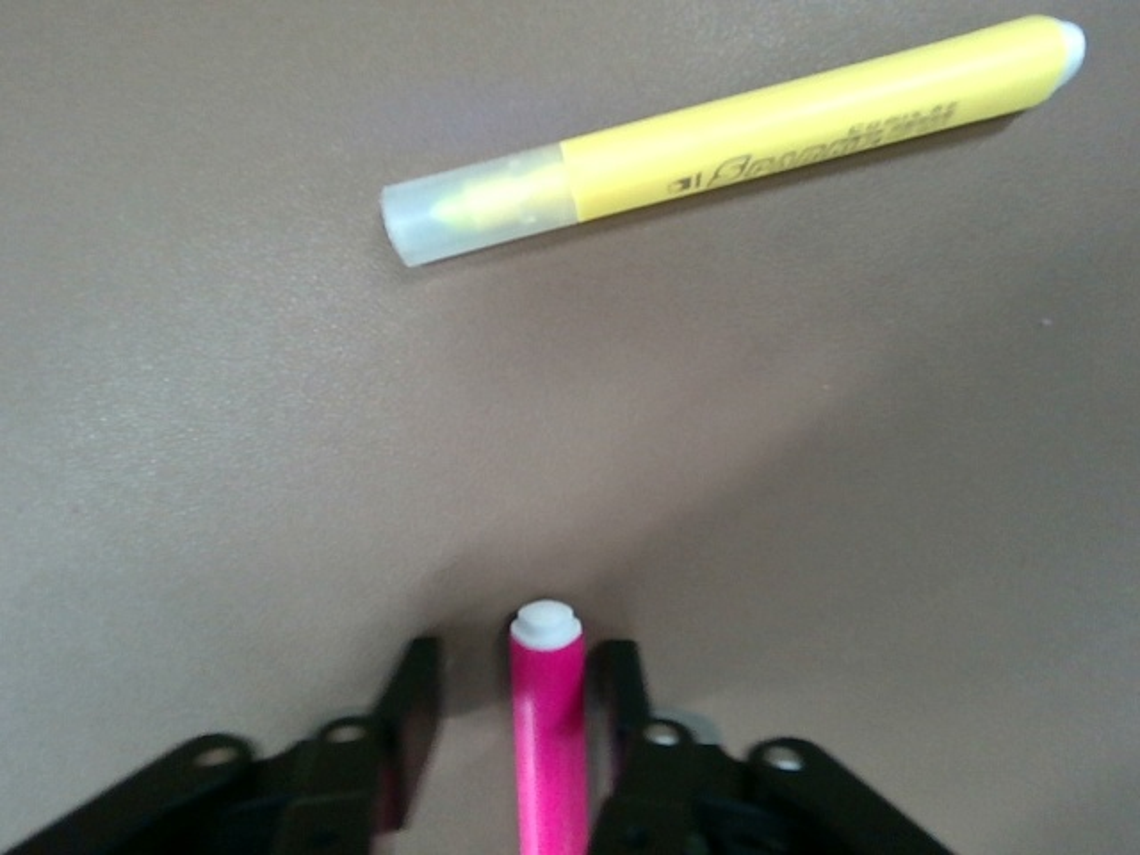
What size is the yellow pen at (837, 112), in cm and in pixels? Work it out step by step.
Physical span ≈ 13.1 cm
Endpoints: (388, 232), (1084, 47)
Span in pixels = √((1084 - 388)² + (232 - 47)²) = 720 px
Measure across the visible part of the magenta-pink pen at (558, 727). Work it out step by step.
Physical span ≈ 1.5 cm
Endpoints: (515, 729), (583, 726)
Span in pixels = √((583 - 515)² + (729 - 726)²) = 68 px
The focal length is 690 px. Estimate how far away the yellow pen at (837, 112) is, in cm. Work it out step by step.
Distance = focal length × physical span / span in pixels = 690 × 13.1 / 720 = 12.6 cm
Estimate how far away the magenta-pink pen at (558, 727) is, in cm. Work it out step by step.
Distance = focal length × physical span / span in pixels = 690 × 1.5 / 68 = 15.2 cm
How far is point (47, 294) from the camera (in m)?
0.140
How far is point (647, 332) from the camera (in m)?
0.143
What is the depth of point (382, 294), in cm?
14.1
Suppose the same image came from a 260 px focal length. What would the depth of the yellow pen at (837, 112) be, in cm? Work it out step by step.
Distance = focal length × physical span / span in pixels = 260 × 13.1 / 720 = 4.7 cm
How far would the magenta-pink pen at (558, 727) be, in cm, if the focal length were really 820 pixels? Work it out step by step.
Distance = focal length × physical span / span in pixels = 820 × 1.5 / 68 = 18.1 cm
